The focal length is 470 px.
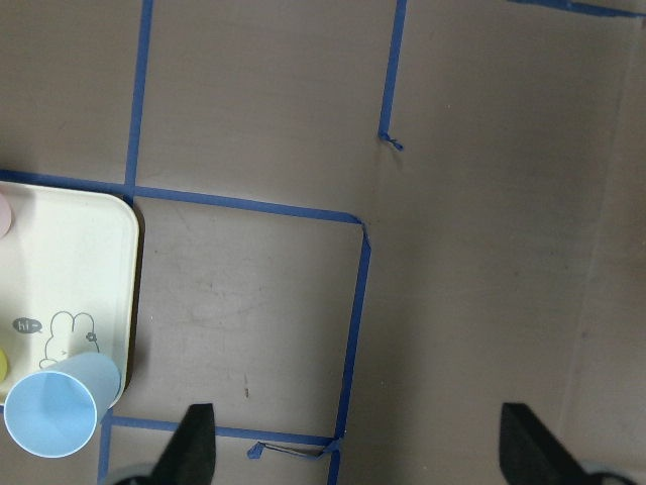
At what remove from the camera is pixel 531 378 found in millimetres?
498

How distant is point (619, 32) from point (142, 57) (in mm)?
469

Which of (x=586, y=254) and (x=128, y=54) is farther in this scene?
(x=586, y=254)

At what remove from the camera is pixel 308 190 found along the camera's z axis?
465mm

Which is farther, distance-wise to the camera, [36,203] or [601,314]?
[601,314]

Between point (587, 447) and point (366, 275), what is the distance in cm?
31.2

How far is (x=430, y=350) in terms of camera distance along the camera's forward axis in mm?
489

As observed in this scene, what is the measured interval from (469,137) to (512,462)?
1.257 ft

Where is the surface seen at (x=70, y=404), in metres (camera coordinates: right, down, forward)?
(-0.248, 0.156, 0.455)

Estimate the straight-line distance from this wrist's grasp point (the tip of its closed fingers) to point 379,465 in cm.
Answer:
38.5

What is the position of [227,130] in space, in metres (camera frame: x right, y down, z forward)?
(-0.095, -0.110, 0.454)

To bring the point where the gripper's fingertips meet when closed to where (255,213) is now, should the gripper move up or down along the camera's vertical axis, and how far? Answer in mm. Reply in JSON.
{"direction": "up", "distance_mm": 88}

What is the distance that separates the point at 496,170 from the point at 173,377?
39.0 cm

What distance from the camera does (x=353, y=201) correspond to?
0.468 m

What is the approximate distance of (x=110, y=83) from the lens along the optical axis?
0.443 m

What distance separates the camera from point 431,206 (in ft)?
1.553

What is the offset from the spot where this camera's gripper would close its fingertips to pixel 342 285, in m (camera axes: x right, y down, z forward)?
(0.005, -0.016, 0.316)

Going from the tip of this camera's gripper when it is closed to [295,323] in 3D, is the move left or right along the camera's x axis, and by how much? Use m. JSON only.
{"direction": "left", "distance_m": 0.043}

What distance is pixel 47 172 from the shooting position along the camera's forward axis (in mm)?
449

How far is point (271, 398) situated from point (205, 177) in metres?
0.235

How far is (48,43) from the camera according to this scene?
1.430ft

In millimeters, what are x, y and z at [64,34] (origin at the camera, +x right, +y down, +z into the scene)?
(-244, -196, 436)

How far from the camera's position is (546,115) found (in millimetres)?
470

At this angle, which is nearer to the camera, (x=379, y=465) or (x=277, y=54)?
(x=277, y=54)

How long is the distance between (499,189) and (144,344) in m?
0.391
